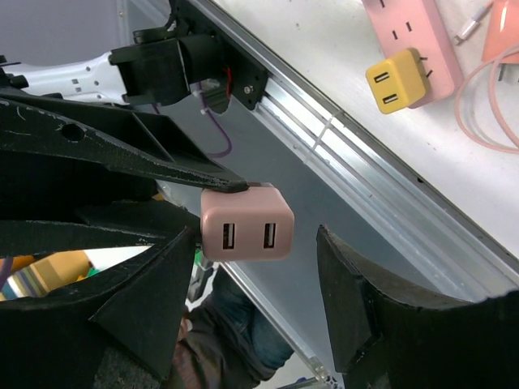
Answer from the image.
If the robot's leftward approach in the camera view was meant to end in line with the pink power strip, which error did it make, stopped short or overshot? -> Overshot
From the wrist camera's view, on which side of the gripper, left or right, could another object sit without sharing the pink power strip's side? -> Left
